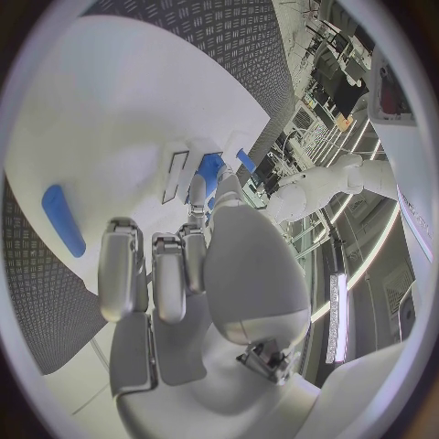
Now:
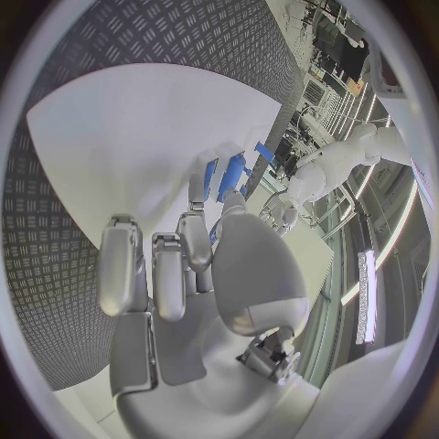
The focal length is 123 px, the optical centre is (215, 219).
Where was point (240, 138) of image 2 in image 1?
[221, 138]
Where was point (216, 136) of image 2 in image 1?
[191, 126]
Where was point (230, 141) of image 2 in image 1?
[207, 137]
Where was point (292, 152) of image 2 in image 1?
[274, 171]
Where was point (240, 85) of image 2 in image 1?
[229, 76]
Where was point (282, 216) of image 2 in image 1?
hidden
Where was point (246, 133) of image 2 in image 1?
[228, 134]
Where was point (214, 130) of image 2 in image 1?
[189, 117]
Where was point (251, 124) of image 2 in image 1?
[235, 127]
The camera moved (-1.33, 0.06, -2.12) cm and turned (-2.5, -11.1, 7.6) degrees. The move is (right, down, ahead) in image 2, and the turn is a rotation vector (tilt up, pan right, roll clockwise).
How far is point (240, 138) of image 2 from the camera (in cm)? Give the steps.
In image 1: (221, 138)
Lens distortion: too large to triangulate
Depth by eye ≈ 17.0 cm
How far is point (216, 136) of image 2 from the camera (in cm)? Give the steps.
In image 1: (191, 126)
Lens distortion: too large to triangulate
Depth by eye ≈ 12.3 cm
